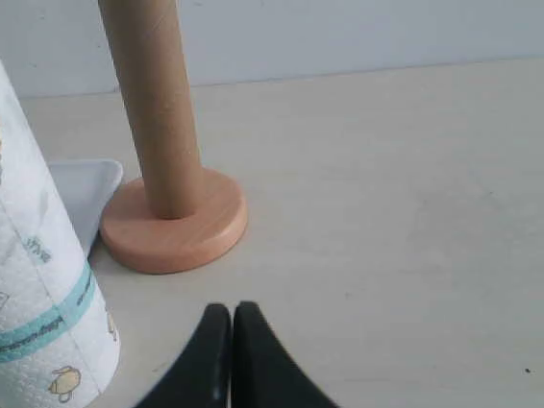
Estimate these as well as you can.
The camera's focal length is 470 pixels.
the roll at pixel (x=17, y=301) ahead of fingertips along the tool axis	109 millimetres
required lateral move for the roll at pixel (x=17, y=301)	left
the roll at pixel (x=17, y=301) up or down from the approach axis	down
